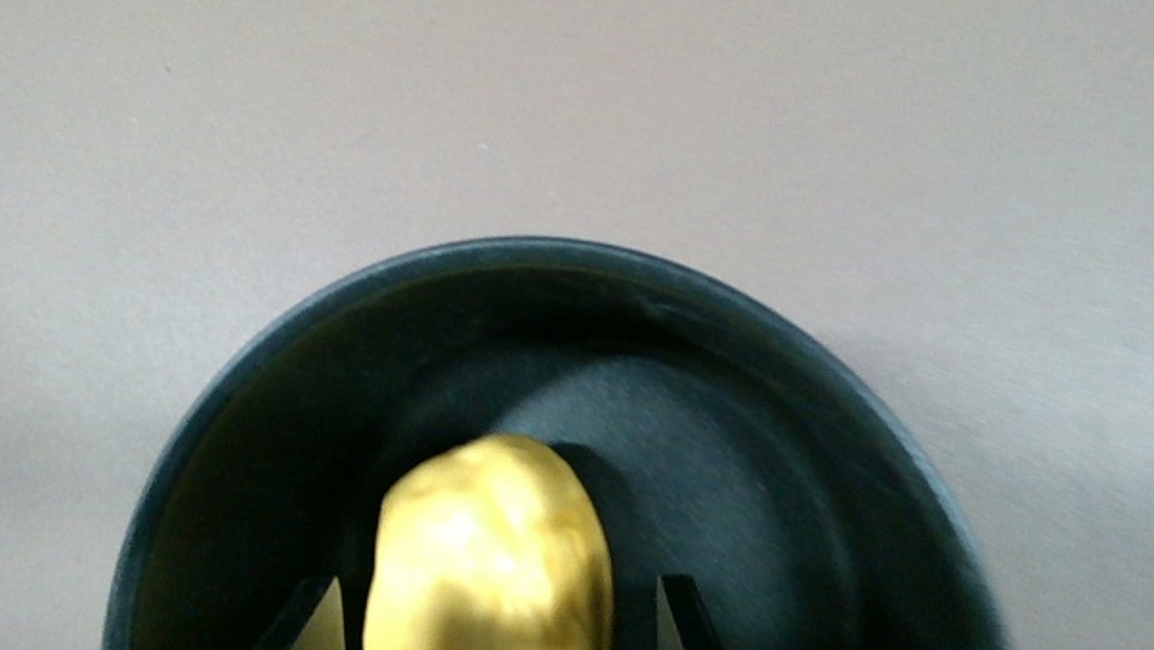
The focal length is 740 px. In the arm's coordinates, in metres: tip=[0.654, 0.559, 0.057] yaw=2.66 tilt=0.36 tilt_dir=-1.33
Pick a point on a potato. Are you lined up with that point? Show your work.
Potato: pixel (490, 608)
Where the gripper would land: (505, 600)
Offset right in the picture ≈ -0.004 m
Offset up in the picture ≈ -0.002 m
Picture right, in the arm's axes = (cos(yaw), sin(yaw)) = (cos(2.66), sin(2.66)) = (-0.886, 0.463)
Picture up, in the arm's axes = (-sin(yaw), cos(yaw)) = (-0.463, -0.886)
Move = offset right × picture right + offset up × picture up = -0.004 × (-0.886, 0.463) + (-0.002) × (-0.463, -0.886) = (0.004, 0.000) m
New position = tip + move = (0.654, 0.559) + (0.004, 0.000) = (0.658, 0.559) m
Length of the move = √(0.004² + 0.000²) = 0.004 m
Lined up (within 0.02 m)? 0.004 < 0.02, so yes
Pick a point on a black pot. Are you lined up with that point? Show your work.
Black pot: pixel (753, 429)
Where the gripper would land: (505, 600)
Offset right in the picture ≈ 0.059 m
Offset up in the picture ≈ 0.039 m
Picture right, in the arm's axes = (cos(yaw), sin(yaw)) = (cos(2.66), sin(2.66)) = (-0.886, 0.463)
Picture up, in the arm's axes = (-sin(yaw), cos(yaw)) = (-0.463, -0.886)
Move = offset right × picture right + offset up × picture up = 0.059 × (-0.886, 0.463) + 0.039 × (-0.463, -0.886) = (-0.070, -0.007) m
New position = tip + move = (0.654, 0.559) + (-0.070, -0.007) = (0.584, 0.552) m
Length of the move = √((-0.070)² + (-0.007)²) = 0.070 m
Lined up (within 0.02 m)? 0.070 ≥ 0.02, so no
